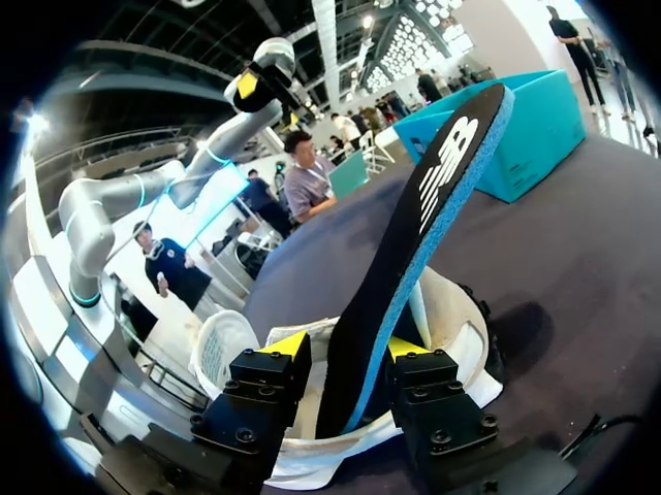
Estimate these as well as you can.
The spot at pixel (191, 337) and the spot at pixel (259, 298): which of them is farther from the lens? -> The spot at pixel (191, 337).
Is it the case that the spot at pixel (186, 221) lies farther from the camera than the spot at pixel (193, 281)? -> Yes.
Judging from the image, how far is the spot at pixel (222, 206) from the spot at pixel (334, 80)? A rough figure will do. -> ~6.5 meters.
